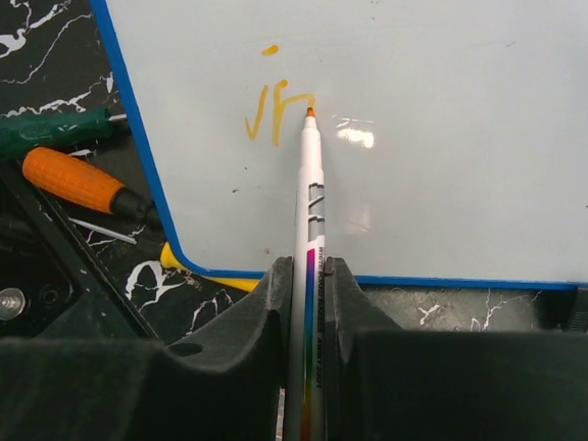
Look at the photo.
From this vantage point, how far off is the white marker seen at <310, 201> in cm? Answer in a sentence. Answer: Along the camera's viewing axis, the white marker seen at <310, 201> is 13.9cm out.
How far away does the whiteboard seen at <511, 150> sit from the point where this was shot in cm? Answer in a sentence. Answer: Looking through the camera, the whiteboard seen at <511, 150> is about 18.4cm away.
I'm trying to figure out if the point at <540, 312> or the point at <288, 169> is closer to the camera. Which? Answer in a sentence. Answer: When the point at <540, 312> and the point at <288, 169> are compared by distance to the camera, the closer is the point at <288, 169>.
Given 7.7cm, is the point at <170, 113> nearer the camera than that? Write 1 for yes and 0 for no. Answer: 0
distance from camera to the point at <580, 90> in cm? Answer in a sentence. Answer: Looking through the camera, the point at <580, 90> is about 16.3cm away.
